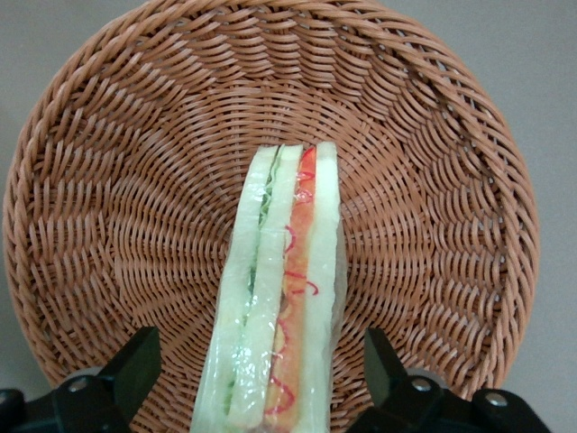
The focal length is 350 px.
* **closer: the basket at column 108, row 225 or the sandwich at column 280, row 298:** The sandwich.
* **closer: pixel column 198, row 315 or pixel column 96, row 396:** Pixel column 96, row 396.
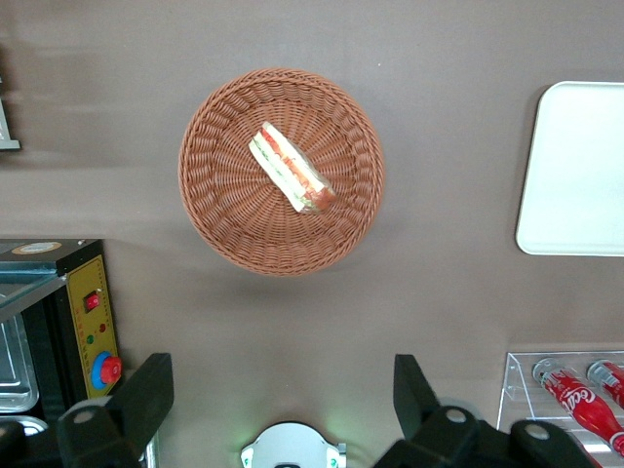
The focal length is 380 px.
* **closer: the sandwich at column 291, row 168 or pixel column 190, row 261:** The sandwich at column 291, row 168.
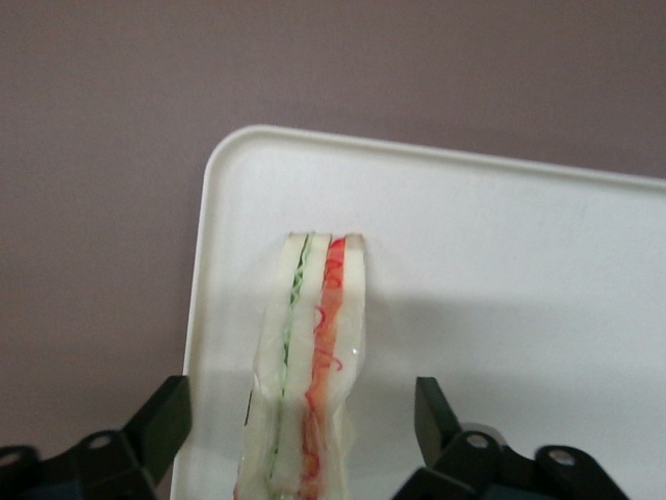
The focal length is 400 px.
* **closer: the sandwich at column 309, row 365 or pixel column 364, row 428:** The sandwich at column 309, row 365.
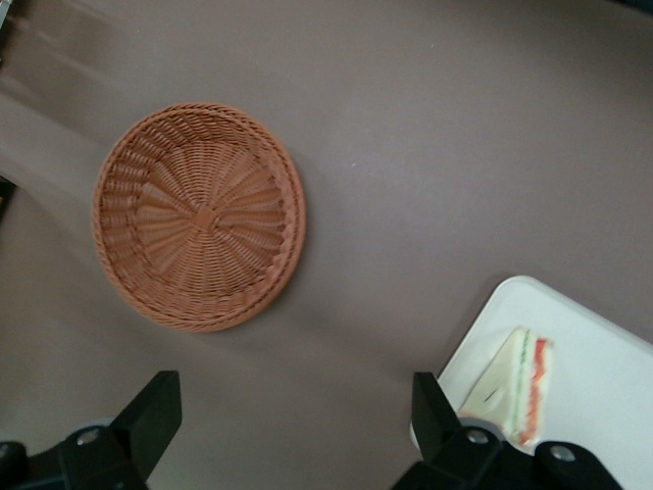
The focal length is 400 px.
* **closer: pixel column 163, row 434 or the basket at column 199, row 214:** Pixel column 163, row 434.
